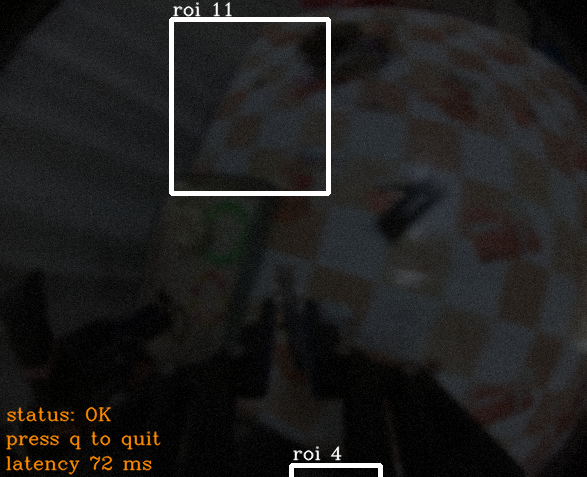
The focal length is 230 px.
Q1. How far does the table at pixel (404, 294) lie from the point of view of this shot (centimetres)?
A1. Somewhere near 18.6 cm.

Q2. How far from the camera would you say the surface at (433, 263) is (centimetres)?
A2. Approximately 17.7 cm.

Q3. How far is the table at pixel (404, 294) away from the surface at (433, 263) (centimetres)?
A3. Around 4.0 cm.

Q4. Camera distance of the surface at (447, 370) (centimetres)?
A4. Roughly 15.1 cm from the viewpoint.

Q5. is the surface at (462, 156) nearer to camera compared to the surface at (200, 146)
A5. yes

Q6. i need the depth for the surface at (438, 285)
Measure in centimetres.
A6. Looks like 17.1 cm.

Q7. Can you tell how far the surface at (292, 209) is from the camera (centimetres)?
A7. Approximately 25.0 cm.

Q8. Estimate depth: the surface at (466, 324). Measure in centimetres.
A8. I'd estimate 15.2 cm.

